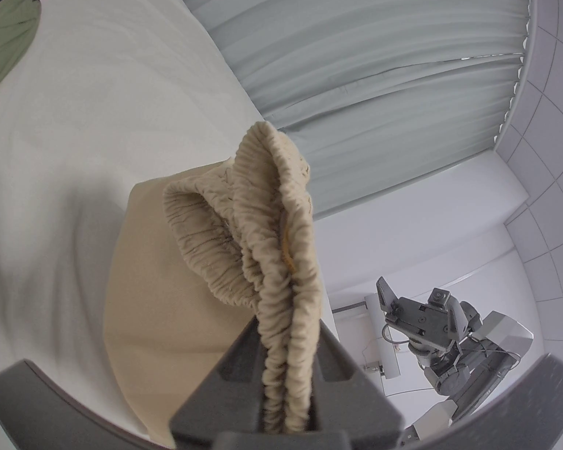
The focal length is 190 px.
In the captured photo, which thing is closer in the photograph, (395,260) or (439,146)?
(439,146)

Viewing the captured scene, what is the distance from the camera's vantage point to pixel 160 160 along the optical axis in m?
0.254

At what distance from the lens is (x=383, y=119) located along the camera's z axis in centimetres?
118.8

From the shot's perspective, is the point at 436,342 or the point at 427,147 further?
the point at 427,147

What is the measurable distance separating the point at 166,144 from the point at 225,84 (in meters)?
0.589

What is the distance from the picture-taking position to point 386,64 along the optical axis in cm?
84.5

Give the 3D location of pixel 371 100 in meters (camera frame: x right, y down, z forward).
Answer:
(0.615, -0.837, 1.059)

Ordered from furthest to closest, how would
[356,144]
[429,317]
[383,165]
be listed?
1. [383,165]
2. [356,144]
3. [429,317]

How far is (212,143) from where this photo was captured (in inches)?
16.46

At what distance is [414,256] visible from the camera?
1862 mm

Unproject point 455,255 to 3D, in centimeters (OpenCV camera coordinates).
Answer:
(228.2, 44.2, 194.3)

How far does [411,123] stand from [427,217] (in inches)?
43.18

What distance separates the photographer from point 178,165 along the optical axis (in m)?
0.291

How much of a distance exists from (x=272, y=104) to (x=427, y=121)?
1280mm

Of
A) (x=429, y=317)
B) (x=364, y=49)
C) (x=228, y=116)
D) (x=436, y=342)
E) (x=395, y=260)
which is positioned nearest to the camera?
(x=436, y=342)

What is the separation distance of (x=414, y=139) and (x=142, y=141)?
1.903 m

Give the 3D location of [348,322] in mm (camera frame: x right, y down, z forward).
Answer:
(875, 1290, 2289)

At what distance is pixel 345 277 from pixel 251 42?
228.4 cm

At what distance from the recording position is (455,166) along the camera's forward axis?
1.712 m

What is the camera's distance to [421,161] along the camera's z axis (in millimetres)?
1608

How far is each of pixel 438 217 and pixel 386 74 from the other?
5.389 ft

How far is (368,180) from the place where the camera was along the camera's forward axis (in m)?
1.778

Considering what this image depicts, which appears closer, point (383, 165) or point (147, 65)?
point (147, 65)
